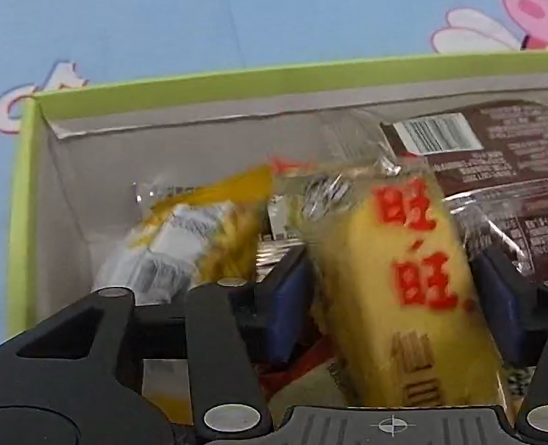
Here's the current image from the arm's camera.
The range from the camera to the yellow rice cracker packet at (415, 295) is 128 mm.
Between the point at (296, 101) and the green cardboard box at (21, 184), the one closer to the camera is the green cardboard box at (21, 184).
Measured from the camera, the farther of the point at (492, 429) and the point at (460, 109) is the point at (460, 109).
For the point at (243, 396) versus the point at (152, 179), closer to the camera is the point at (243, 396).
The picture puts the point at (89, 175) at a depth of 202 mm.
